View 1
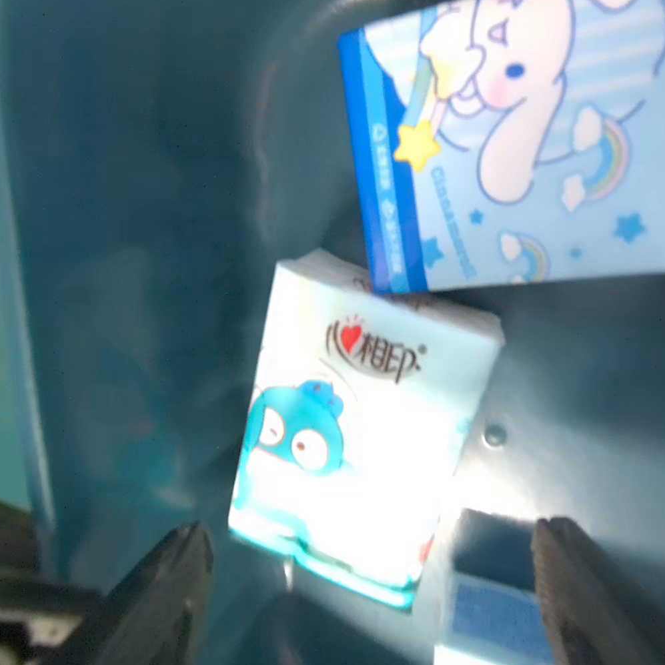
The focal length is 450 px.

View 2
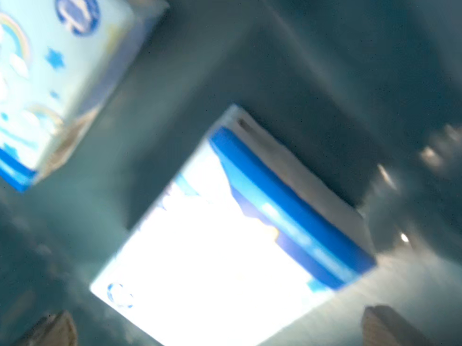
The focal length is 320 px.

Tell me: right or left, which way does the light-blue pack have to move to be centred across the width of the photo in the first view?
Left

